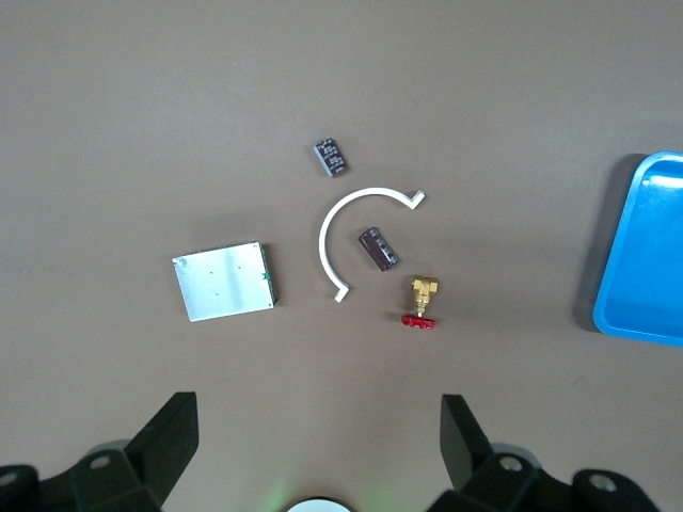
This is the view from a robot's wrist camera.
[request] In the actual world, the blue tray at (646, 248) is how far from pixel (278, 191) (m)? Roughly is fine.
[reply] 0.54 meters
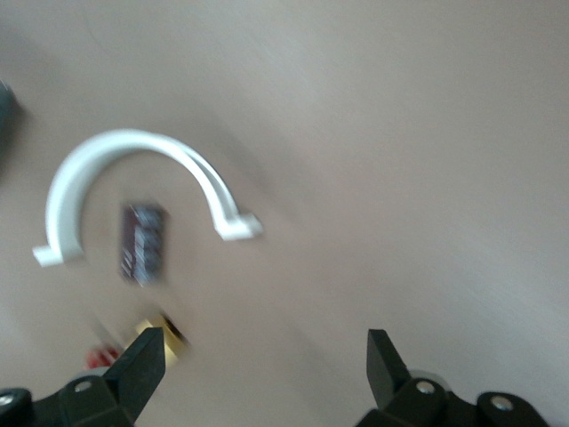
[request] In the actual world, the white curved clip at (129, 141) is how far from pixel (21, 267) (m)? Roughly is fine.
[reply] 0.18 meters
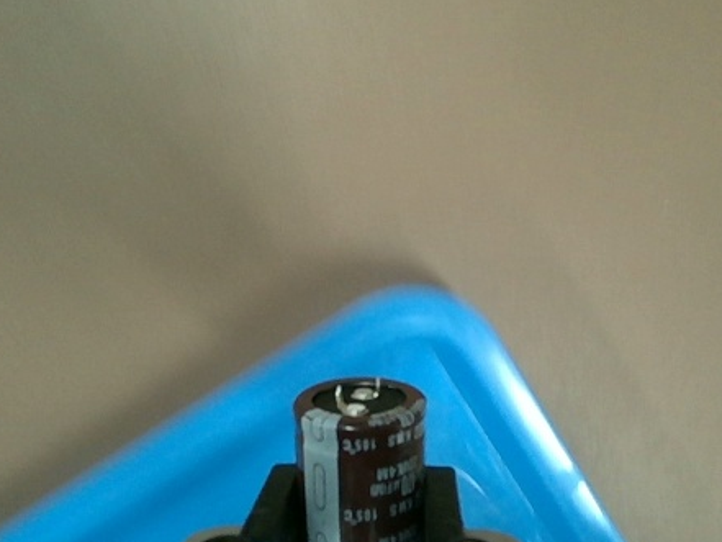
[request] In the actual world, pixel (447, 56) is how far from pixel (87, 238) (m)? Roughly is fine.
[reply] 0.16 meters
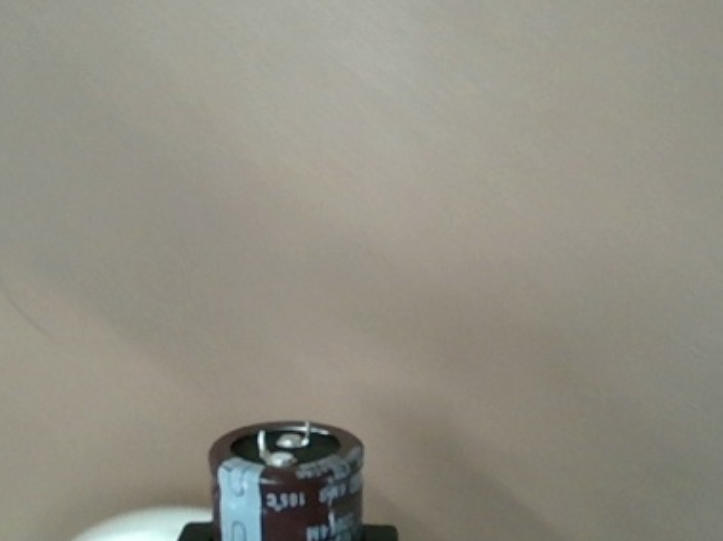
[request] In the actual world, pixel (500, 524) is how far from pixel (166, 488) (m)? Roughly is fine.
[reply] 0.12 meters
